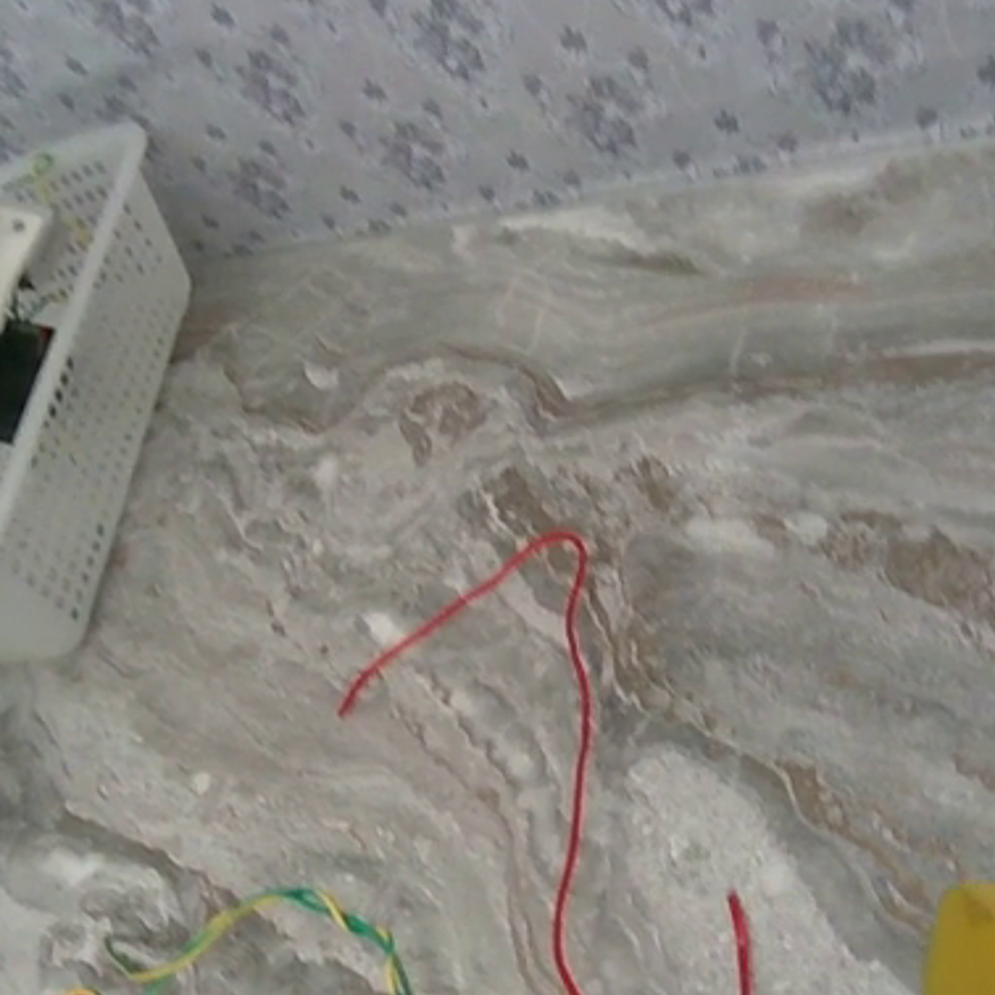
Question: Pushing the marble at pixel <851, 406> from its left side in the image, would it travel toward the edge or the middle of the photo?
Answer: the edge

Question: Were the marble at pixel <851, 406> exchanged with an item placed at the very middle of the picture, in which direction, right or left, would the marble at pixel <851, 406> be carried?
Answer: left

